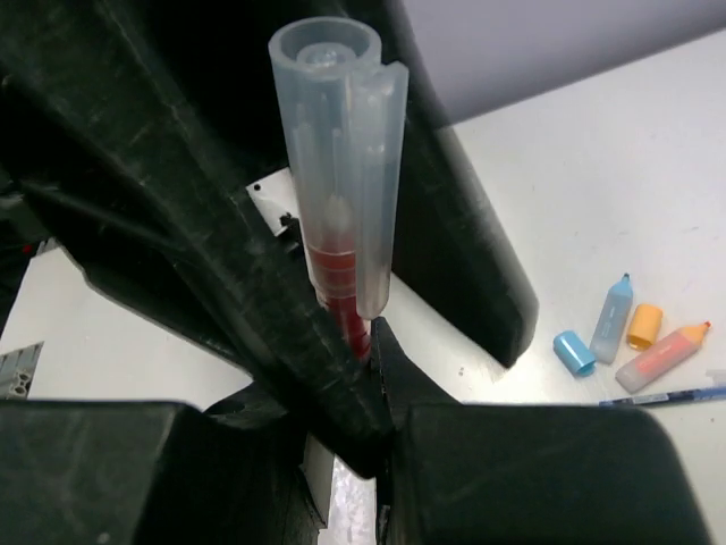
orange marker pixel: <664, 355>
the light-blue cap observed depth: 43.4 cm
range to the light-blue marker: 44.7 cm
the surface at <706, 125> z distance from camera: 55.8 cm
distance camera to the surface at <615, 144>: 58.3 cm
